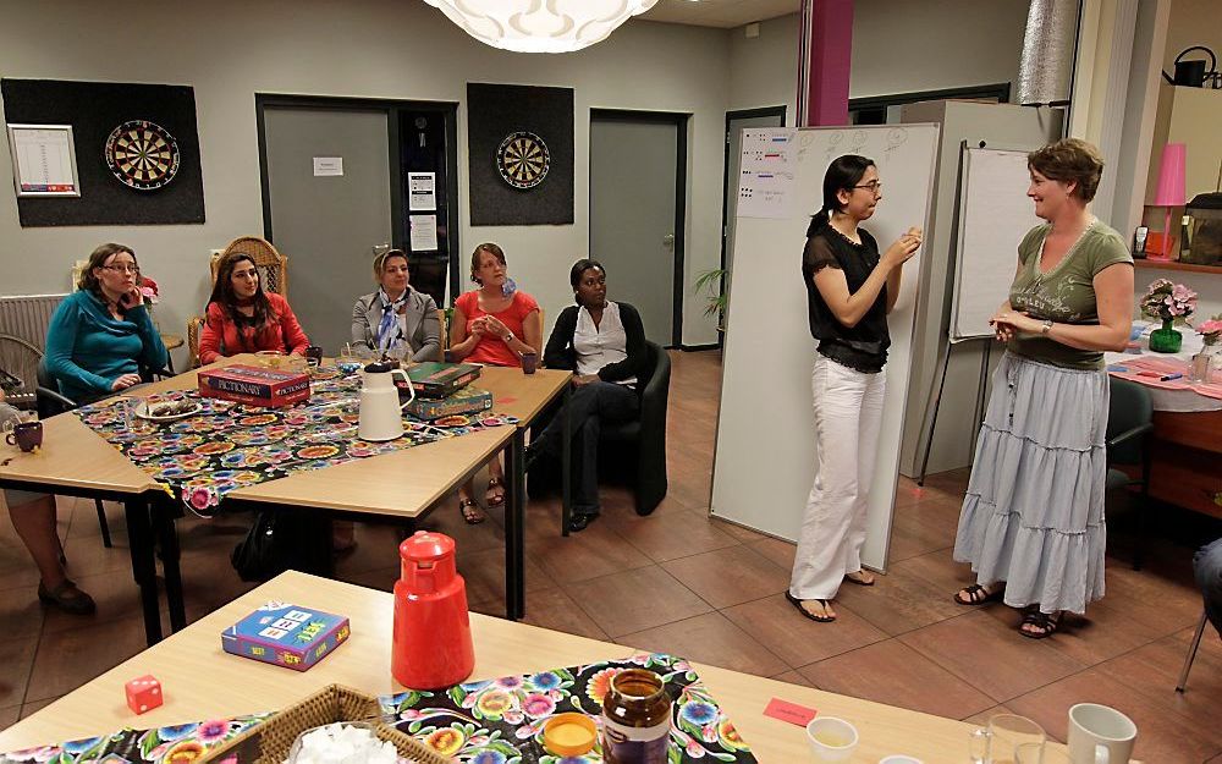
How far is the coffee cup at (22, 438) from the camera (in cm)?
242.0
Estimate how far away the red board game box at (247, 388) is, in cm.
297.7
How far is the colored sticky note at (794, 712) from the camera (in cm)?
131.2
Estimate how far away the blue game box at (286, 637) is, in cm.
144.6
